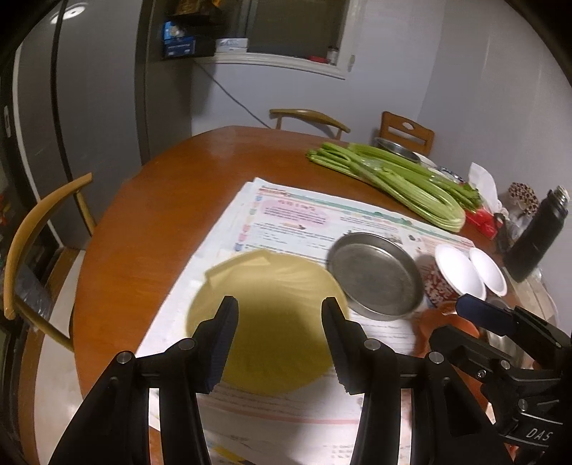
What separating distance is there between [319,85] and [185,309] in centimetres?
139.1

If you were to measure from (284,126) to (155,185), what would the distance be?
1145 mm

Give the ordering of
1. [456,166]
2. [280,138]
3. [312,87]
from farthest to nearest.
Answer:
[312,87] → [456,166] → [280,138]

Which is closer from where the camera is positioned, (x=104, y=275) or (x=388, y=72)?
(x=104, y=275)

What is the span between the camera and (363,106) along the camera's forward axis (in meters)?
1.162

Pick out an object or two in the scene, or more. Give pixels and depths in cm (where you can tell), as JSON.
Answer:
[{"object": "yellow plate", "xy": [265, 322], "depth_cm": 19.7}, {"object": "round wooden table", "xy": [161, 215], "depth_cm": 29.3}, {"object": "dark bottle", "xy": [536, 240]}]

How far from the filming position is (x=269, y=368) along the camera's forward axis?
15.9 cm

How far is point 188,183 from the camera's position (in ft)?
1.187

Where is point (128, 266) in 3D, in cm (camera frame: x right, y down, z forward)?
(-18.7, 2.6, 22.1)

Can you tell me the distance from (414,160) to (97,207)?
52.41 inches

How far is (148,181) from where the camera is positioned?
13.88 inches

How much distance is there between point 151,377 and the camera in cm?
5.9

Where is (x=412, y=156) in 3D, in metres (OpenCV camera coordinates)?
(0.434, -0.294, 0.599)

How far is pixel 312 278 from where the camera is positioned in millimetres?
232

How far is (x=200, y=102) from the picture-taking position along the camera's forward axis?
3.567 feet

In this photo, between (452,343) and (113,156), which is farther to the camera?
(113,156)

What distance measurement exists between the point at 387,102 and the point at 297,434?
1648 millimetres

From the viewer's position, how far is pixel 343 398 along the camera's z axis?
6.30 inches
